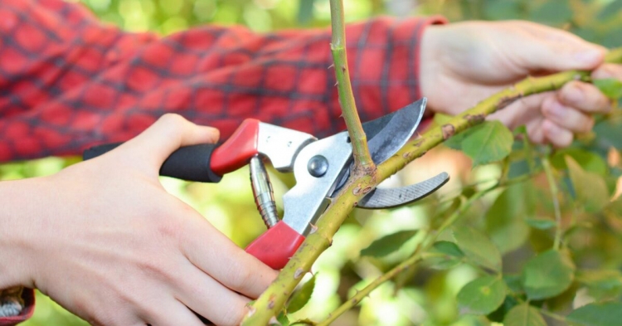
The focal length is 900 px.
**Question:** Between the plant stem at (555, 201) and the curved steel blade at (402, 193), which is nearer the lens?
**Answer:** It's the curved steel blade.

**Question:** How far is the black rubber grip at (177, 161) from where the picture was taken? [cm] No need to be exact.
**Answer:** I'd say 51 centimeters.

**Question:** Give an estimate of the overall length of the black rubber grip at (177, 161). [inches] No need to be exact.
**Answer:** My estimate is 3 inches.

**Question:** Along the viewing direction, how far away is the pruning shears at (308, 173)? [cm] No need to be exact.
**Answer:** The camera is 50 centimeters from the pruning shears at (308, 173).

